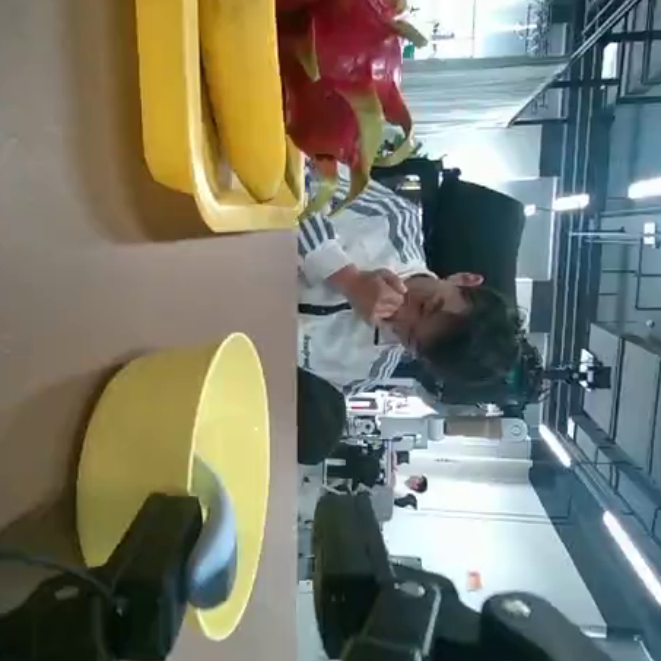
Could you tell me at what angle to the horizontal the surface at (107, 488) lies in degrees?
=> about 75°
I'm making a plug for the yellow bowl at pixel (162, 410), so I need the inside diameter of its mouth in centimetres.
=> about 11.1 centimetres
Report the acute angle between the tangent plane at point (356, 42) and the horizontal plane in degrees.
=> about 64°
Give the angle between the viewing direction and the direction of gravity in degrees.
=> about 82°
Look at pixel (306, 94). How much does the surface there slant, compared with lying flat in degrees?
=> about 77°
